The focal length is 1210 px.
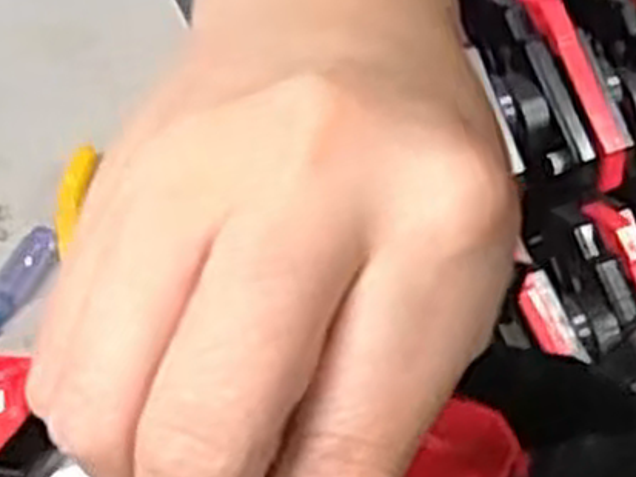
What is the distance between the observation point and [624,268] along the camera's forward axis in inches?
29.58

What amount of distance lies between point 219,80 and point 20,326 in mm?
282

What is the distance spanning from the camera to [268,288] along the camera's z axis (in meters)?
0.167

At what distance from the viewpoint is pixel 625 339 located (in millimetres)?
740

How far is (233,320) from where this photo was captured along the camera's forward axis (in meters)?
0.166

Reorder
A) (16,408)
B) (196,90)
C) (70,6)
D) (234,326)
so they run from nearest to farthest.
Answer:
(234,326)
(196,90)
(16,408)
(70,6)

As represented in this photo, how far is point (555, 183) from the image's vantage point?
0.772m

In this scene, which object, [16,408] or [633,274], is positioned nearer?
[16,408]

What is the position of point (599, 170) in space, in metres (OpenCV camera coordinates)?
(0.182, -0.044, 0.774)

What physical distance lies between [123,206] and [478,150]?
5.4cm

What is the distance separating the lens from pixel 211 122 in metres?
0.186

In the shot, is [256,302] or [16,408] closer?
[256,302]

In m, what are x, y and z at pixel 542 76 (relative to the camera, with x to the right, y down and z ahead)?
(0.145, -0.105, 0.773)

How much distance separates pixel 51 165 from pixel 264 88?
35.0 cm

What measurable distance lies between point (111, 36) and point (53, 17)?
34 millimetres

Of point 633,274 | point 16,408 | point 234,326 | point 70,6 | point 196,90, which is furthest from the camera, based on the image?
point 633,274

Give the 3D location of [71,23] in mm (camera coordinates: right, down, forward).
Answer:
(-119, -104, 589)

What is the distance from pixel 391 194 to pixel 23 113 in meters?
0.394

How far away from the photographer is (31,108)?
540 millimetres

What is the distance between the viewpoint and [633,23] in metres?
0.808

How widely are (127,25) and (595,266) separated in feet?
1.102

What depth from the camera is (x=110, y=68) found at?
563 mm

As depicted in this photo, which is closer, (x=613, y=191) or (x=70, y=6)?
(x=70, y=6)
